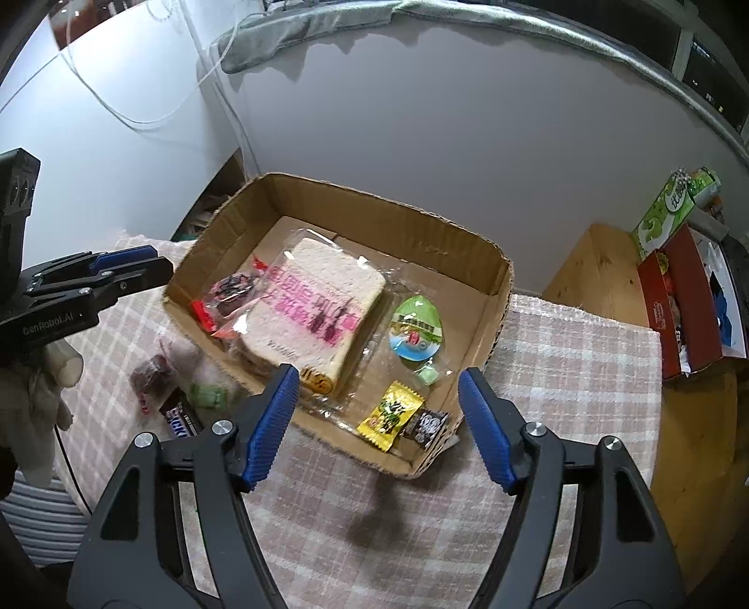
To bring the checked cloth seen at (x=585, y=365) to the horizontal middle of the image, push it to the left.
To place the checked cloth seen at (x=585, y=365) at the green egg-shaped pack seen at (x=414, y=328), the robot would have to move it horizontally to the left in the image.
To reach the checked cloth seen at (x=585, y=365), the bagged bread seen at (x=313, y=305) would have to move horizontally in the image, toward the right.
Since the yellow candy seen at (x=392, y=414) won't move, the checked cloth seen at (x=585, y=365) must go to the left in the image to meet it.
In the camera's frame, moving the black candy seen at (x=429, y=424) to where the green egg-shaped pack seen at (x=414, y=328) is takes 0.5 centimetres left, 5.8 centimetres up and 4.0 centimetres forward.
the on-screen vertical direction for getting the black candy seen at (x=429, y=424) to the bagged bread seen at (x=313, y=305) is up
